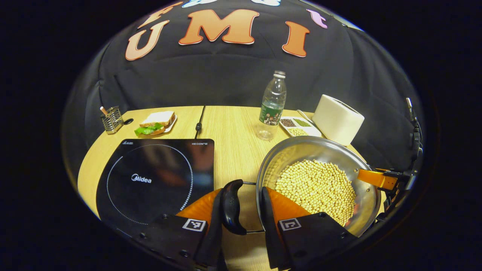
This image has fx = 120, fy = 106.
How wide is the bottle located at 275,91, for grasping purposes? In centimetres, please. I'd estimate 5.1 cm.
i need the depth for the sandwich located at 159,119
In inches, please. Depth: 12.8 in.
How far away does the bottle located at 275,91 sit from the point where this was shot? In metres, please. Somewhere near 0.236 m.
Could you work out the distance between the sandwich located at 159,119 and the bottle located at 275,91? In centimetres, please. 35.4 cm or so.
